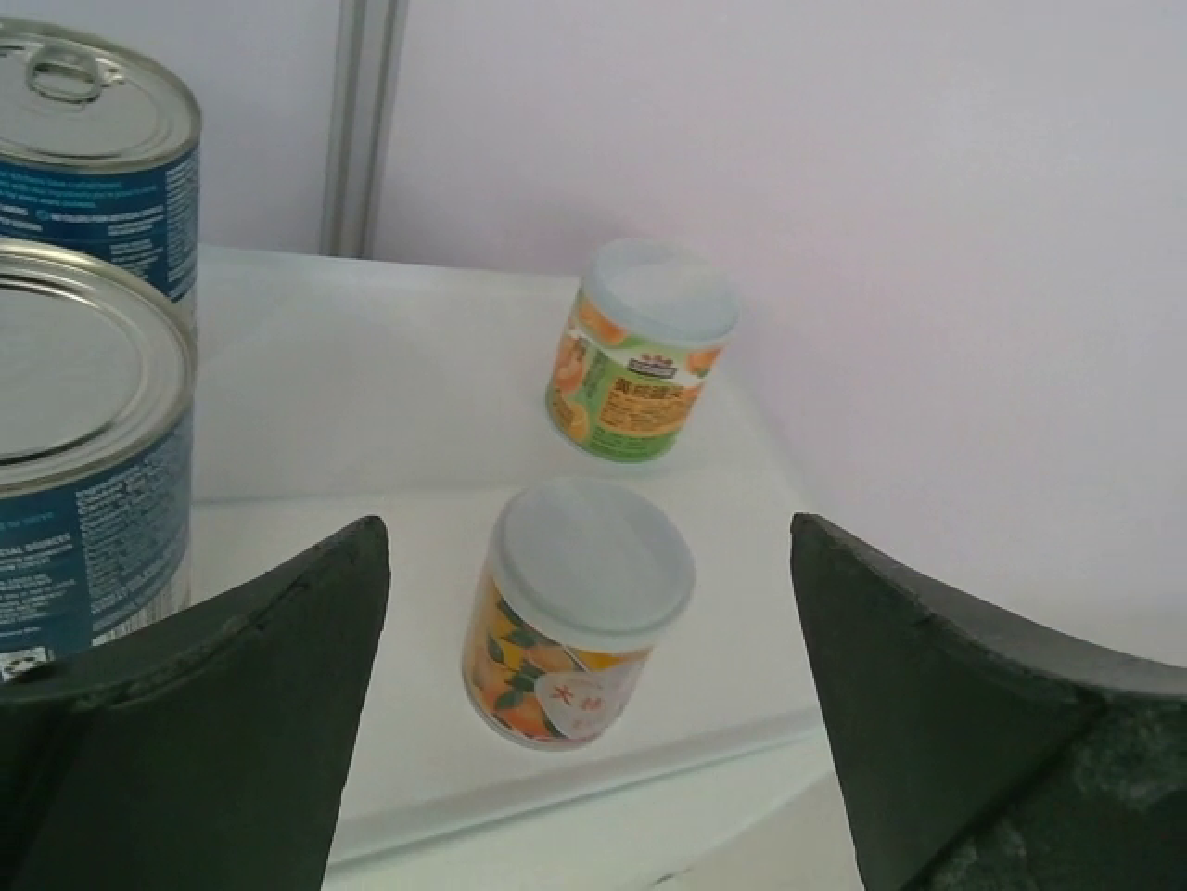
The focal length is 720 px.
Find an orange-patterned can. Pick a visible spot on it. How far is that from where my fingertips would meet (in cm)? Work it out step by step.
Where the fingertips would meet: at (588, 537), depth ≈ 14.9 cm
Orange-patterned can: at (587, 576), depth ≈ 22.0 cm
Forward = object depth − fingertip depth = 22.0 − 14.9 = 7.1 cm
Right of the fingertips ≈ -0.1 cm
Down from the fingertips ≈ 2.1 cm
Straight-line distance = √(forward² + right² + down²) = √(7.1² + (-0.1)² + 2.1²) = 7.4 cm
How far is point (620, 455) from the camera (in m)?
0.363
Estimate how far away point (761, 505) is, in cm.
37.5
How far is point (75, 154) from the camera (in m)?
0.231
